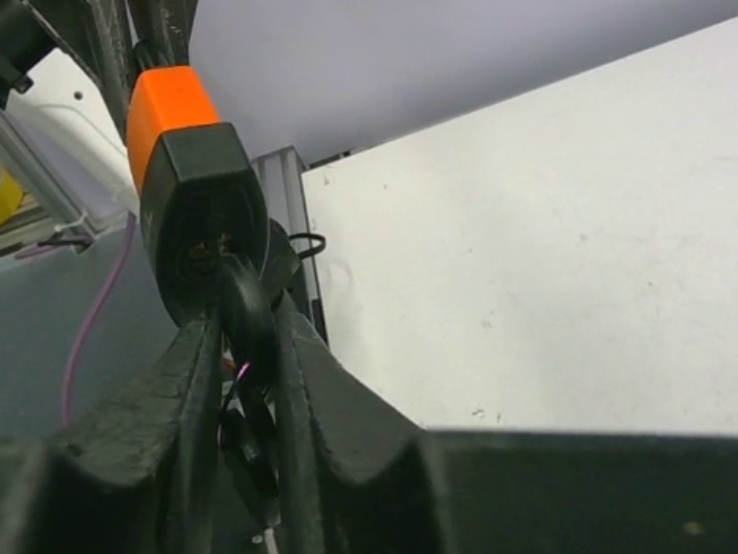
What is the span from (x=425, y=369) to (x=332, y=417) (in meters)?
0.512

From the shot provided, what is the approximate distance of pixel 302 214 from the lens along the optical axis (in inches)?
29.73

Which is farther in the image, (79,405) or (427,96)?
(427,96)

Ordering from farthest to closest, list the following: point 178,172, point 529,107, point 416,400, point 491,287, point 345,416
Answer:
point 529,107, point 491,287, point 416,400, point 178,172, point 345,416

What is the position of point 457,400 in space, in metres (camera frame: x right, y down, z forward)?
(0.068, 0.098, 0.568)

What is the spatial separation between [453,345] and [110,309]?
0.395 m

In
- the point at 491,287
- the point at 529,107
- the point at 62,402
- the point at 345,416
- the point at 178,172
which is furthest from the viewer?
the point at 529,107

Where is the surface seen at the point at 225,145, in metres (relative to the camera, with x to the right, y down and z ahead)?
(-0.029, -0.026, 0.134)

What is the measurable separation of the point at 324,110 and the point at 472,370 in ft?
1.252

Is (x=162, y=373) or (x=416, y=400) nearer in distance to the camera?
(x=162, y=373)

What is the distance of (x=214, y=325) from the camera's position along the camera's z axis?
0.428 ft

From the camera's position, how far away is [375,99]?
0.811m

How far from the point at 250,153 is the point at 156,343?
0.274 meters

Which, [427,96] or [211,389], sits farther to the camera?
[427,96]

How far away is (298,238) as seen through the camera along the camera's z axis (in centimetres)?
72.6

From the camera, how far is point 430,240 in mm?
686

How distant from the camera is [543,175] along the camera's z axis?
0.700m

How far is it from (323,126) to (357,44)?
4.39 inches

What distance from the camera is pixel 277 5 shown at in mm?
701

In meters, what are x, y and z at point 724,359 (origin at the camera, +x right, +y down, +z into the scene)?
(0.250, 0.058, 0.533)

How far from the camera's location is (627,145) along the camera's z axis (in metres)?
0.693

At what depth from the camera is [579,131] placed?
72.5 centimetres
